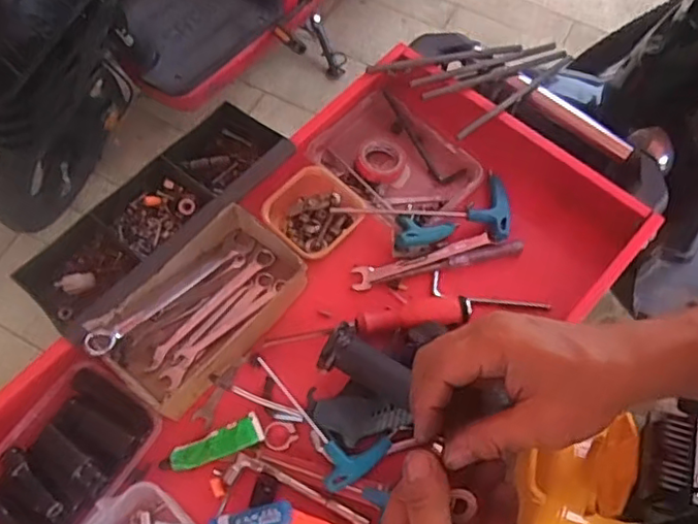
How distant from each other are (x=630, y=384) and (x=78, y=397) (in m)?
0.474

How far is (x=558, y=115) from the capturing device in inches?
27.78

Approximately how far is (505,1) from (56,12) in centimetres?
112.8

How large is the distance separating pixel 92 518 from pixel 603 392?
449mm

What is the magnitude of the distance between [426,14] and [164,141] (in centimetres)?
70.6

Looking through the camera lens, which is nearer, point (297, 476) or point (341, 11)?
point (297, 476)

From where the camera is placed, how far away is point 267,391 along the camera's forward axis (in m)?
0.596

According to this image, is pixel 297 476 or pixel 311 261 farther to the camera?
pixel 311 261

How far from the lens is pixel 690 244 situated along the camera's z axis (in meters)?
1.069

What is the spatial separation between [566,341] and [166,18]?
116.0cm

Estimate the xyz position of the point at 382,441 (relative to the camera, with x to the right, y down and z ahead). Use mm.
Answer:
(31, 164, 587)

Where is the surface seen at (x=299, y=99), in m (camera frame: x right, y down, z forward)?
(-0.114, -0.377, 1.495)

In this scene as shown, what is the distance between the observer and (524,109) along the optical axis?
70.3 centimetres

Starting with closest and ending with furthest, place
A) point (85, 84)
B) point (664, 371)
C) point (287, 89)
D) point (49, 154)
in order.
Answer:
1. point (664, 371)
2. point (85, 84)
3. point (49, 154)
4. point (287, 89)

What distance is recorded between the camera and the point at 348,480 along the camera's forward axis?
1.890ft

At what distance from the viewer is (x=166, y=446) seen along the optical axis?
0.607m

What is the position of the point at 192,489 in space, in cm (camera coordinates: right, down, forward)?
(-14.5, 21.1, 59.7)

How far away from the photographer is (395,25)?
1568 mm

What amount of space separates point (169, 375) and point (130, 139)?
0.982 metres

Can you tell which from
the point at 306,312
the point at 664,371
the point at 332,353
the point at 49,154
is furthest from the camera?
the point at 49,154

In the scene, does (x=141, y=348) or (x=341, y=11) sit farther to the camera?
(x=341, y=11)

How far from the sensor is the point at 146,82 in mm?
1259

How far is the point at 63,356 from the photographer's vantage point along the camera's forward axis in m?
0.603
